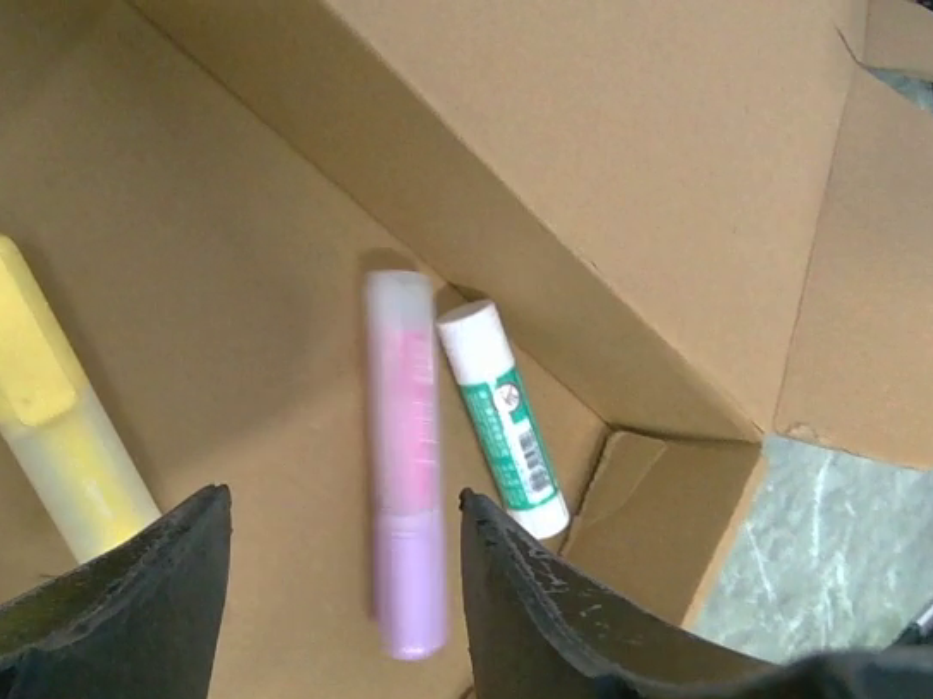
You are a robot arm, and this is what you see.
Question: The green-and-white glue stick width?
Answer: ~0.7 inches

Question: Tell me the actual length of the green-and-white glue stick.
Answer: ~3.2 inches

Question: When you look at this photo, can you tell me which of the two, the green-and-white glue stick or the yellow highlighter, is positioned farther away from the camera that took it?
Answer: the green-and-white glue stick

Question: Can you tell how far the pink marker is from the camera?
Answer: ~8.8 inches

